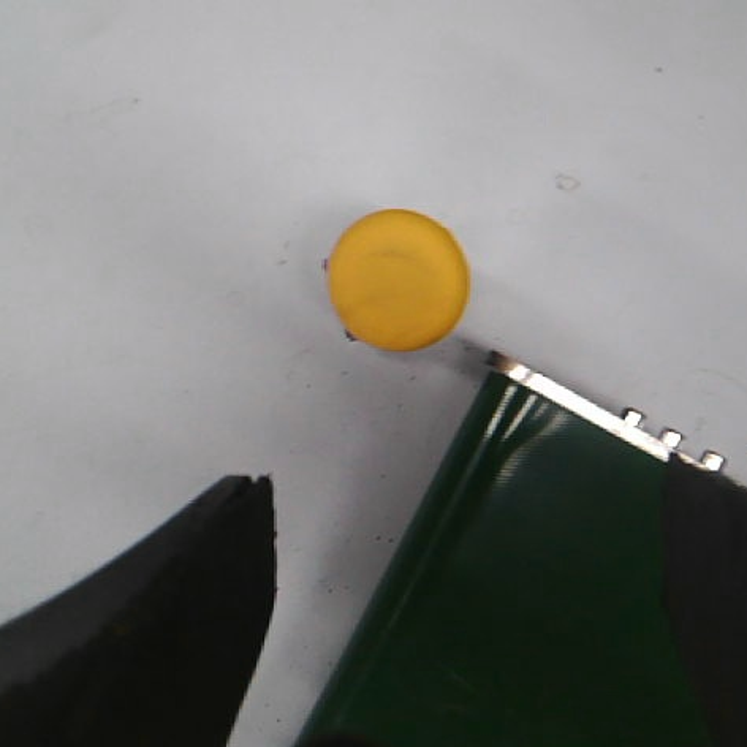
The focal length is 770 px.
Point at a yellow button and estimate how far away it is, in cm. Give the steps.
Pixel: (398, 265)
Opposite edges: (367, 217), (430, 343)
Size in the image = sqrt((430 - 367)^2 + (343 - 217)^2) = 141 px
Physical size: about 3.8 cm
Depth = focal length * physical size / size in the image = 770 * 3.8 / 141 = 20.8 cm
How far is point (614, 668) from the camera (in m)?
0.226
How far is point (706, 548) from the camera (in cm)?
10.8
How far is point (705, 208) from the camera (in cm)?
29.7
